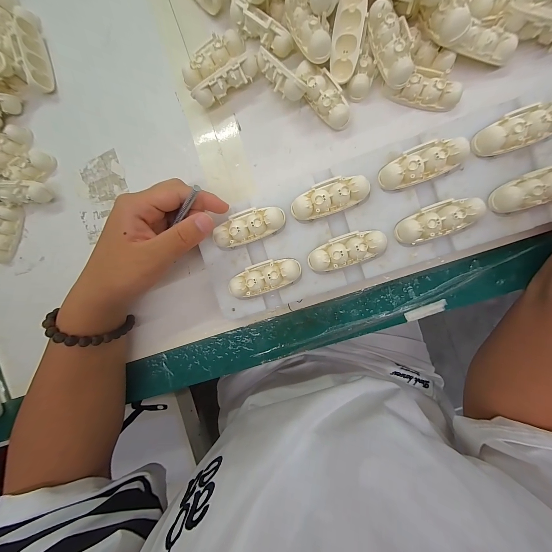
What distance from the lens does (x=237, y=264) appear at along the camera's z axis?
0.717 feet

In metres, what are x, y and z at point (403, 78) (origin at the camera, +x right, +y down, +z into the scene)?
(0.102, -0.158, 0.193)

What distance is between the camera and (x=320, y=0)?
177 millimetres

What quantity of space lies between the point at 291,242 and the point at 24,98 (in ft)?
1.013

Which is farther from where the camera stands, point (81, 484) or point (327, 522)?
point (81, 484)

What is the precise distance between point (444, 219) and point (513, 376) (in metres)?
0.174

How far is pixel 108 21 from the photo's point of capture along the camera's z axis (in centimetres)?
22.9

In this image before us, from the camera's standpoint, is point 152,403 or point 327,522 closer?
point 327,522

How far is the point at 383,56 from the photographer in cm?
19.2

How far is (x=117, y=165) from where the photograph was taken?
24.4 centimetres

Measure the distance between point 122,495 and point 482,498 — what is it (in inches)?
11.68

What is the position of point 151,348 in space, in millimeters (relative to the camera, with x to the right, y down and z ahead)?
(-135, 78, 260)

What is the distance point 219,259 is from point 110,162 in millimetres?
156

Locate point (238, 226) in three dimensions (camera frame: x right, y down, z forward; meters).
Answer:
(-0.031, -0.042, 0.202)

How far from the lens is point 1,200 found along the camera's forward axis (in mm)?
240

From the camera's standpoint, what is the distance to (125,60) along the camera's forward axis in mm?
231

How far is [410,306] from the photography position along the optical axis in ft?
0.731

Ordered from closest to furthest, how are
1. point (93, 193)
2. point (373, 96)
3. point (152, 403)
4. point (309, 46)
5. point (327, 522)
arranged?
point (327, 522) < point (309, 46) < point (373, 96) < point (93, 193) < point (152, 403)

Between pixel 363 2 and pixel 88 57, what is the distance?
0.833 feet

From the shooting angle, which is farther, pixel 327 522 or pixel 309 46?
pixel 309 46

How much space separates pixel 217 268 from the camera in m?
0.220

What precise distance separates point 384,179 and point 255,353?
0.639 feet

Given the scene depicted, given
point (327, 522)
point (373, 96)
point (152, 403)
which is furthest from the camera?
point (152, 403)
